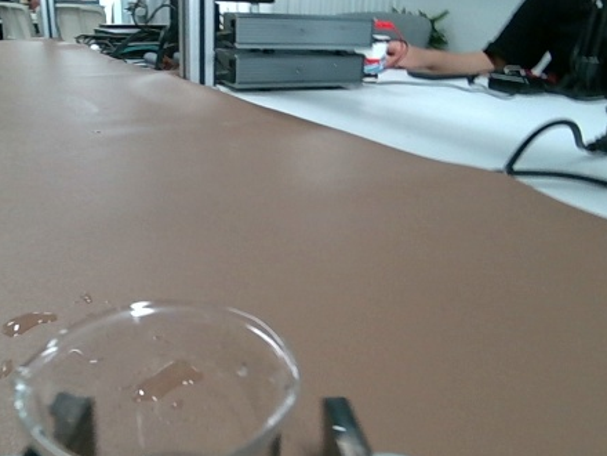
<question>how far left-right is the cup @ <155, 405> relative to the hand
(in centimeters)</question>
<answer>That's 1.7 cm left.</answer>
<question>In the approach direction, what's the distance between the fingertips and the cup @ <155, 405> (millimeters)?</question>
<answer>Looks like 6 mm.</answer>
